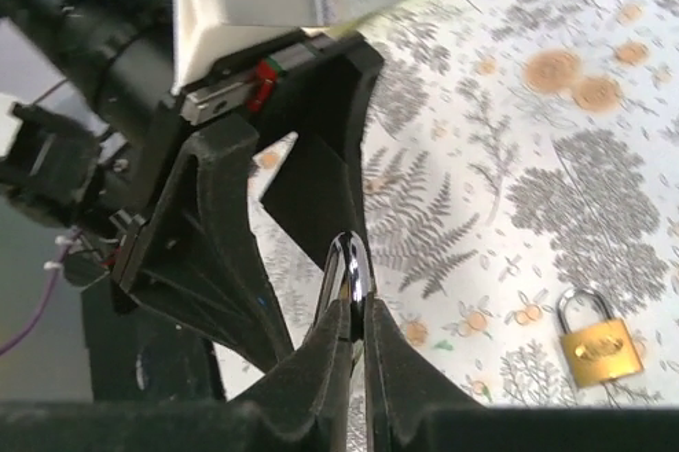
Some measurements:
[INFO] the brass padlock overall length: 6.0 cm
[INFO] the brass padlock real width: 3.7 cm
